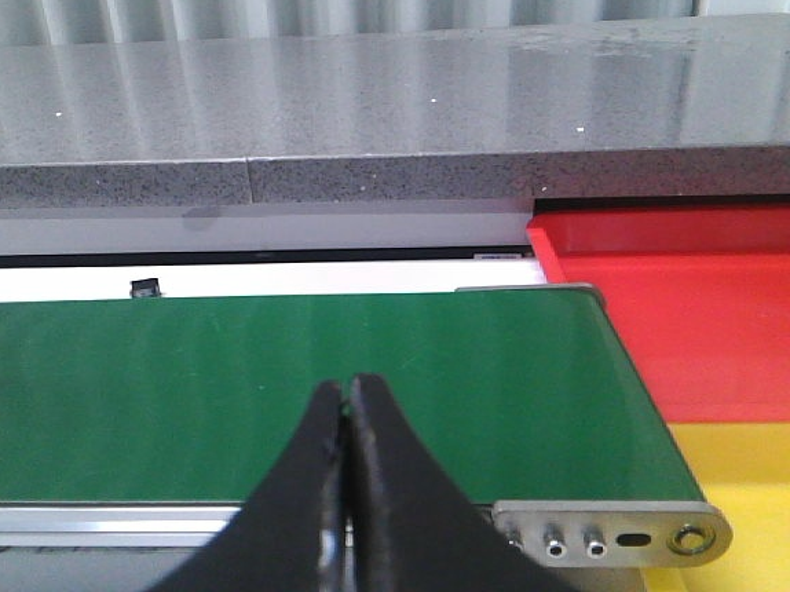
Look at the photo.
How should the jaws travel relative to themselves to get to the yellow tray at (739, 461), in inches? Right 7.2 in, down 5.5 in and forward 6.8 in.
